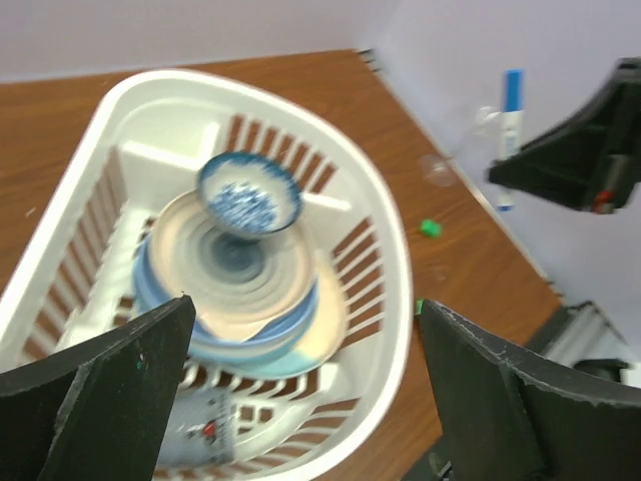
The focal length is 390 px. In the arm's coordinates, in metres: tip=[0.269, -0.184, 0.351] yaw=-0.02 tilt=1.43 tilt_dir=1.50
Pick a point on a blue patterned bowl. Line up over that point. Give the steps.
Blue patterned bowl: at (250, 194)
Going straight down, the gripper lands at: (213, 417)
Offset right in the image: about 0.006 m
Offset up in the image: about 0.257 m
Image right, in the arm's axes = (cos(yaw), sin(yaw)) = (cos(-0.02), sin(-0.02)) = (1.000, -0.020)
Image up, in the arm's axes = (-sin(yaw), cos(yaw)) = (0.020, 1.000)
Move = offset right * image right + offset up * image up = 0.006 * (1.000, -0.020) + 0.257 * (0.020, 1.000) = (0.011, 0.257) m
Target = tip + move = (0.269, -0.184) + (0.011, 0.257) = (0.280, 0.073) m
Length of the move = sqrt(0.011^2 + 0.257^2) = 0.257 m
Lined up before the move (within 0.02 m)? 0.257 >= 0.02, so no
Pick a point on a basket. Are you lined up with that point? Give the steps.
Basket: at (161, 122)
Going straight down, the gripper lands at: (213, 417)
Offset right in the image: about -0.110 m
Offset up in the image: about 0.300 m
Image right, in the arm's axes = (cos(yaw), sin(yaw)) = (cos(-0.02), sin(-0.02)) = (1.000, -0.020)
Image up, in the arm's axes = (-sin(yaw), cos(yaw)) = (0.020, 1.000)
Move = offset right * image right + offset up * image up = -0.110 * (1.000, -0.020) + 0.300 * (0.020, 1.000) = (-0.104, 0.302) m
Target = tip + move = (0.269, -0.184) + (-0.104, 0.302) = (0.165, 0.118) m
Length of the move = sqrt((-0.104)^2 + 0.302^2) = 0.319 m
Lined up (within 0.02 m)? 0.319 >= 0.02, so no
